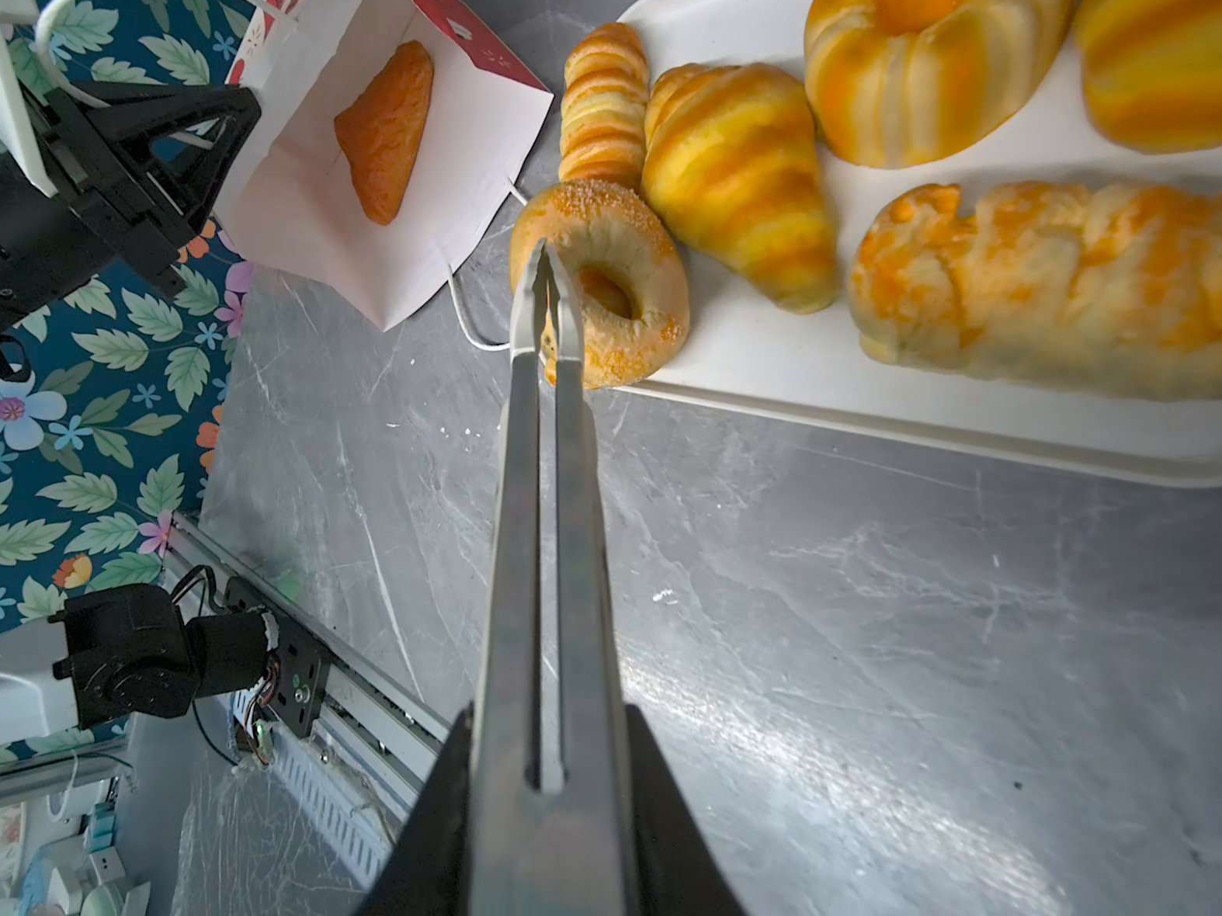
If the tray at x=894, y=420 were shoved to the left across the picture, would it head toward the middle or the edge? The middle
Dragging both straight at the camera, does the plaited loaf at x=1054, y=284 reach it before the doughnut? Yes
If the image were flipped horizontally, which would be further left, the plaited loaf at x=1054, y=284 or the ribbed loaf at x=603, y=98? The plaited loaf
